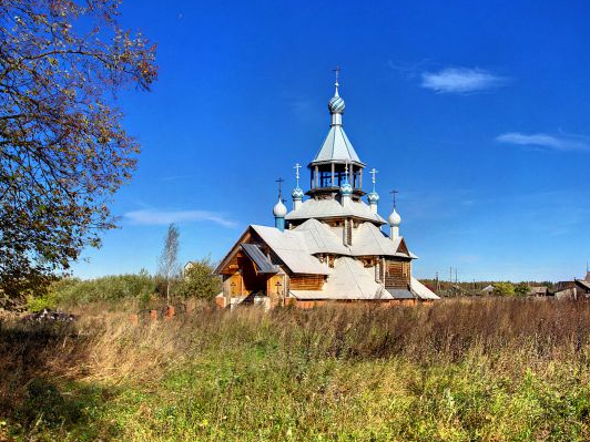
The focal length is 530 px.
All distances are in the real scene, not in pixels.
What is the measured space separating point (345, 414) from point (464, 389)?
2096 millimetres

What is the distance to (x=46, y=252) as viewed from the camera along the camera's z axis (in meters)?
8.86

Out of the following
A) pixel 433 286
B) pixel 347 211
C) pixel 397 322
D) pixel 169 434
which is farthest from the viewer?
pixel 433 286

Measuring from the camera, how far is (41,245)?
883cm

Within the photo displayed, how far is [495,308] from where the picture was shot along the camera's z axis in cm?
1480

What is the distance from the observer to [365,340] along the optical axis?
432 inches

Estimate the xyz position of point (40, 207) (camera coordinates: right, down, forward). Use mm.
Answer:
(-3946, -199, 8504)

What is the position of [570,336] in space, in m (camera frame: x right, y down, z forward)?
(5.80, 2.43, 10.71)

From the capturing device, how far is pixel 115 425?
686 centimetres

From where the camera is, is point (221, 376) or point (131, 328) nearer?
point (221, 376)

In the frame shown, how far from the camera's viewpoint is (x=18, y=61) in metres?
8.88

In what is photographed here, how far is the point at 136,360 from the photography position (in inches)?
386

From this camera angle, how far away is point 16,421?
6.85 m

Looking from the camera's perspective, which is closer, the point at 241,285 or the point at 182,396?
the point at 182,396

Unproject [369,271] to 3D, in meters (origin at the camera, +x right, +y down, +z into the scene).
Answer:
(4.71, 3.21, 32.68)

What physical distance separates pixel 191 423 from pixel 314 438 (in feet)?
5.57

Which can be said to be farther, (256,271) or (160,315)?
(256,271)

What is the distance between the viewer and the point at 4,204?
846cm

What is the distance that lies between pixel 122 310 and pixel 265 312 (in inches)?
275

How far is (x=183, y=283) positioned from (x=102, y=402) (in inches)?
1141

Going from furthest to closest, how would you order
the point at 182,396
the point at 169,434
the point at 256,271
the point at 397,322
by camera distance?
the point at 256,271 > the point at 397,322 > the point at 182,396 > the point at 169,434

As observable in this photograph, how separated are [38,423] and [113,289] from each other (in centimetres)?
2894

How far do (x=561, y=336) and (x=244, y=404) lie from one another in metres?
7.42
